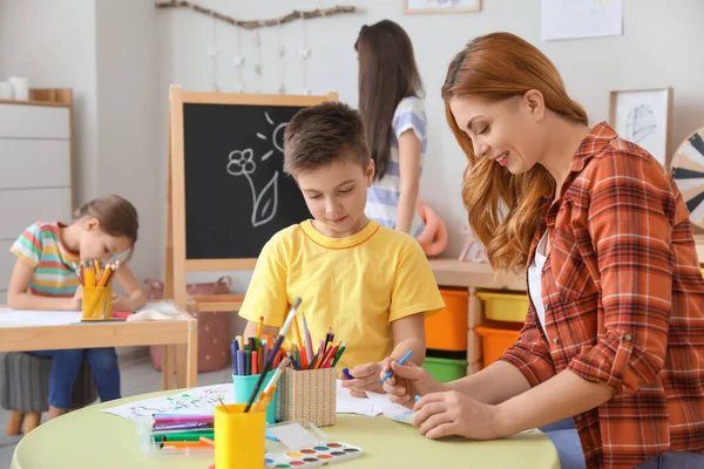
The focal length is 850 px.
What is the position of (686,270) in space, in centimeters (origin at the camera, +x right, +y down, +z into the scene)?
(46, 5, 116)

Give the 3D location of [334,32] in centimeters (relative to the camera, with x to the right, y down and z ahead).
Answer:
(-8, -95, 396)

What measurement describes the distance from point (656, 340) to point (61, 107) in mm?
3284

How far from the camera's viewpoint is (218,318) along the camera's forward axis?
4129mm

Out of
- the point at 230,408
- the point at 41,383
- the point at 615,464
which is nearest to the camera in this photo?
the point at 230,408

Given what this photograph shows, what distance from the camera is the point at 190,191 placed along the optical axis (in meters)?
2.88

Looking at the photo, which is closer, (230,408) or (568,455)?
(230,408)

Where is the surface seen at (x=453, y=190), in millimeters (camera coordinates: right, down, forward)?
(446, -194, 3721)

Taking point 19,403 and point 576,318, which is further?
point 19,403

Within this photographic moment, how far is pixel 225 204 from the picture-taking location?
2.92 metres

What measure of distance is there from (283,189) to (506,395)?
68.8 inches

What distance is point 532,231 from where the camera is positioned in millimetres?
1385

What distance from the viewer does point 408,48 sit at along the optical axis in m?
2.74

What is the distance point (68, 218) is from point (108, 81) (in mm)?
694

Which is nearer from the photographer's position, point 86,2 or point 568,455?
point 568,455

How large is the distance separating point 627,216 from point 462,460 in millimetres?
379

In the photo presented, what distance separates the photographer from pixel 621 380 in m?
1.08

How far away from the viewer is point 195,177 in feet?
9.47

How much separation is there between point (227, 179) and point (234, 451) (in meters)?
2.04

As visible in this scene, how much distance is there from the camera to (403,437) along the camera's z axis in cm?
113

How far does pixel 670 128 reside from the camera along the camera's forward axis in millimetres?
3076

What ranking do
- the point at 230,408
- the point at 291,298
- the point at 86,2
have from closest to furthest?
the point at 230,408 < the point at 291,298 < the point at 86,2

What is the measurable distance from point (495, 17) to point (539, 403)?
8.96 feet
